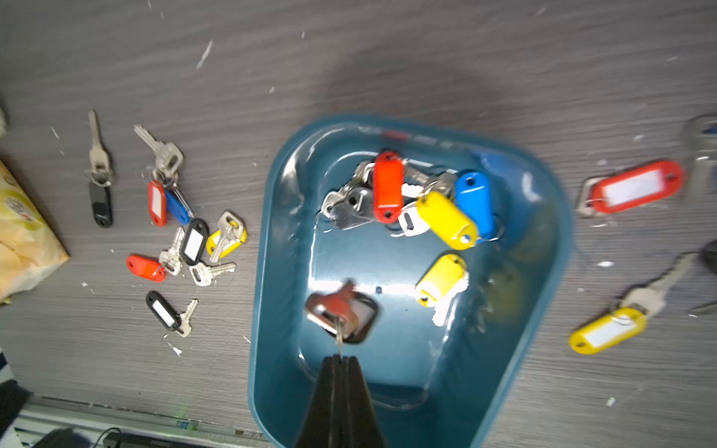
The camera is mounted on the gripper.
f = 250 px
Scanning the image right to left, which of the red-tagged key at (389, 164) or the bare silver key at (202, 273) would the arm reach last? -> The bare silver key.
If this shot were displayed mirrored, like a selfie preview, is the black-tagged key at (198, 229) on the right or left of the red-tagged key at (389, 164)? -> Right.
Told to pick the object farther right in the photo, which should the robot choose: the yellow-tagged key at (439, 212) or the black-tagged key at (198, 229)? -> The yellow-tagged key.
Drag the bare silver key at (202, 273) horizontally toward the nearest side edge of the frame. Which of its sides is at the back, left or right? -> Right.
At a constant speed, which of the bare silver key at (202, 273) or the yellow-tagged key at (439, 212) would the camera reach sooner if heading straight for it? -> The yellow-tagged key.
Which is safer from a crop that removes the top part of the photo, the red-tagged key at (389, 164) or the bare silver key at (202, 273)? -> The bare silver key.
